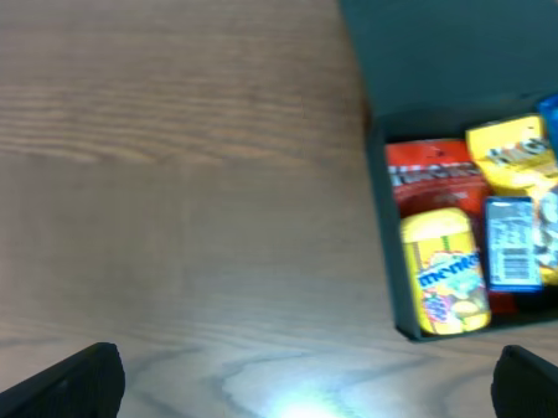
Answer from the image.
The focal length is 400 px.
Along the gripper's pointing direction, how far is the fingertip plane from the yellow-lidded tub at (443, 259)?
(1) 8.6 cm
(2) 18.6 cm

2

Which side of the fingers is the yellow-lidded tub at (443, 259) on, and how far over?
(1) 10.4 cm to the right
(2) 10.4 cm to the left

1

